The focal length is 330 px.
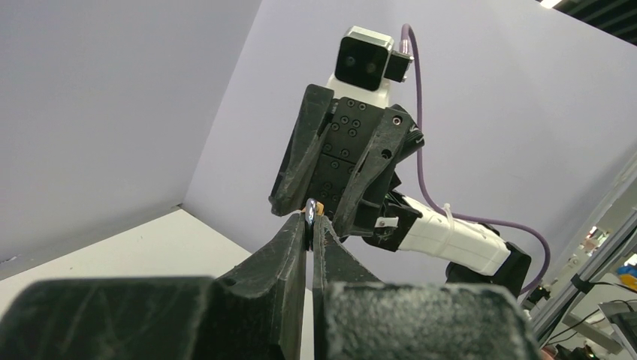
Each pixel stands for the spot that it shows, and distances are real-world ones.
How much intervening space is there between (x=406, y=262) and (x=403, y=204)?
1.832ft

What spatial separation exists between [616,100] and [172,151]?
43.42 inches

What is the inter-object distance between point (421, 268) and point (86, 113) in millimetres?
837

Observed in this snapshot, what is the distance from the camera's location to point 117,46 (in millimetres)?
567

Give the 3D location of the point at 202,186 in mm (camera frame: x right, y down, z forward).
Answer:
(-378, 9, 1022)

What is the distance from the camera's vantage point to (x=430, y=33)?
31.89 inches

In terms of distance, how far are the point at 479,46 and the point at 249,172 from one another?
699 mm

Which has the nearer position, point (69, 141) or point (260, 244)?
point (69, 141)

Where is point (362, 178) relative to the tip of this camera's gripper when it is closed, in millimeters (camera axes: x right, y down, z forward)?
(31, -20, 70)

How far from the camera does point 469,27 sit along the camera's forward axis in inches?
31.15

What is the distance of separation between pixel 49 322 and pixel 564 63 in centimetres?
99.6

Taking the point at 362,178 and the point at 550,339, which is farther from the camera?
the point at 550,339

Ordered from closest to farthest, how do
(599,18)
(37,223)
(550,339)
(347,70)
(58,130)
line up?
1. (347,70)
2. (58,130)
3. (37,223)
4. (550,339)
5. (599,18)

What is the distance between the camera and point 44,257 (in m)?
0.639

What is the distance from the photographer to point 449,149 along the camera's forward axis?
33.73 inches

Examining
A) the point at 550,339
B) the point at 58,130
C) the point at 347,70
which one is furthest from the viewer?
the point at 550,339

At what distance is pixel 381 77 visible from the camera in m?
0.272

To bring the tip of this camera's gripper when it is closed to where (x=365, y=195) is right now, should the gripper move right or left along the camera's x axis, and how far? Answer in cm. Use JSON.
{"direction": "right", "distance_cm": 3.7}

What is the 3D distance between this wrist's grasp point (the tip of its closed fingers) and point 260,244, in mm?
896

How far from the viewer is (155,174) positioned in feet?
2.796

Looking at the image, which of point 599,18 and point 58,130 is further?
point 599,18

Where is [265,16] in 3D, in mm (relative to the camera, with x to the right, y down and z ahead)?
(-154, -452, 873)

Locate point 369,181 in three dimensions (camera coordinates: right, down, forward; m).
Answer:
(0.031, -0.001, 0.221)

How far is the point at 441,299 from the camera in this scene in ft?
0.108

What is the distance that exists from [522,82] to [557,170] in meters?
0.240

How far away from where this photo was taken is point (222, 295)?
0.038 m

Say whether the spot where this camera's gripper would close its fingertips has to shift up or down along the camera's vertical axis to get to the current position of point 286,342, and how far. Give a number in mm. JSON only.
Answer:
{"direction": "down", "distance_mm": 18}
